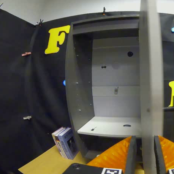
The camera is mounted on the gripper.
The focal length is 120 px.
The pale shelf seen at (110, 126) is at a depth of 60.7 centimetres.
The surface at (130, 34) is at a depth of 63.1 centimetres.
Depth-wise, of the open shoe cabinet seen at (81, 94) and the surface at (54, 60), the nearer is the open shoe cabinet seen at (81, 94).
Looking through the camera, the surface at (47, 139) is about 113.0 centimetres away.
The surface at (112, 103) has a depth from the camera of 78.0 centimetres.
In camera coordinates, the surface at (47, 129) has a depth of 113.2 centimetres.
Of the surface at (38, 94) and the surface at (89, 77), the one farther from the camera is the surface at (38, 94).
